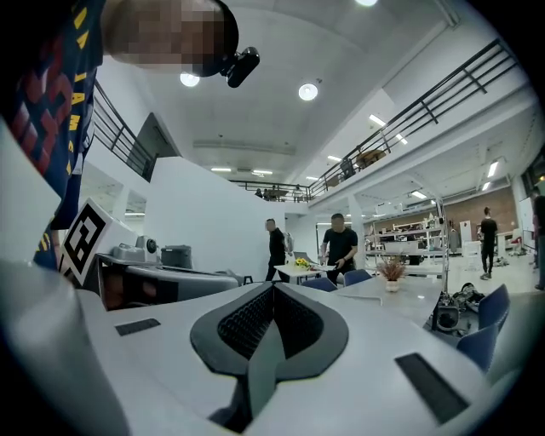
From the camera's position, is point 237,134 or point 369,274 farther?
point 237,134

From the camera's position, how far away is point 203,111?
351.4 centimetres

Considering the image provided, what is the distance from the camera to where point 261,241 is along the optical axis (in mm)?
3195

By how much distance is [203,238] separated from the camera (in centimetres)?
277.1

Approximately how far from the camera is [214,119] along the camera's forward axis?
3.92 metres

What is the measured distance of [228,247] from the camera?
9.504 feet

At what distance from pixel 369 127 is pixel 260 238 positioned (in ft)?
18.07

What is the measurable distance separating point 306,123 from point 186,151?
5189 mm

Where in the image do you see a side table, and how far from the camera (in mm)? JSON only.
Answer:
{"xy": [291, 270], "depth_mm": 1661}

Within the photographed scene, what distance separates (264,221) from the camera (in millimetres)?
3325

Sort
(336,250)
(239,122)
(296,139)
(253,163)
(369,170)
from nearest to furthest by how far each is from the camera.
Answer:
(336,250)
(369,170)
(239,122)
(296,139)
(253,163)

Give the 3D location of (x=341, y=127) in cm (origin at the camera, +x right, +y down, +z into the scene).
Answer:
(225.6, -308.1, 345.3)

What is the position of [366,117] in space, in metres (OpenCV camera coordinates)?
(3.185, -3.480, 3.125)

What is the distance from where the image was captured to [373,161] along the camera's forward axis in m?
2.81

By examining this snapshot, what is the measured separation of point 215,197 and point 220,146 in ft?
12.48

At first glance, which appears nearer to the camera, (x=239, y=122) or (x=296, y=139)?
(x=239, y=122)

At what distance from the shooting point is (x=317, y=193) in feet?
16.83

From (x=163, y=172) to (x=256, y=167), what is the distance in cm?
486.5
